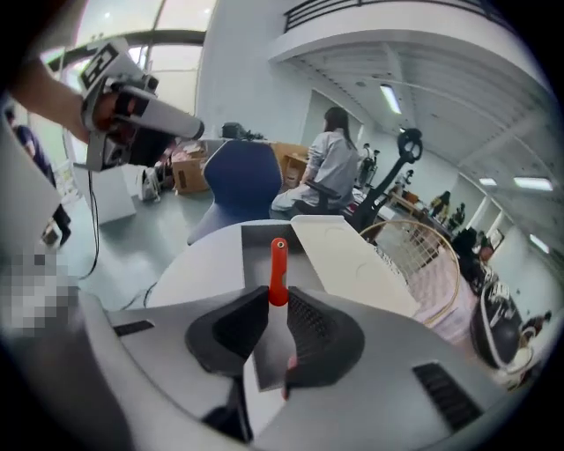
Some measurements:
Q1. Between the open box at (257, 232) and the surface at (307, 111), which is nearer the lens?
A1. the open box at (257, 232)

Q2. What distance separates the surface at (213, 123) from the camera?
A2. 6.0 feet

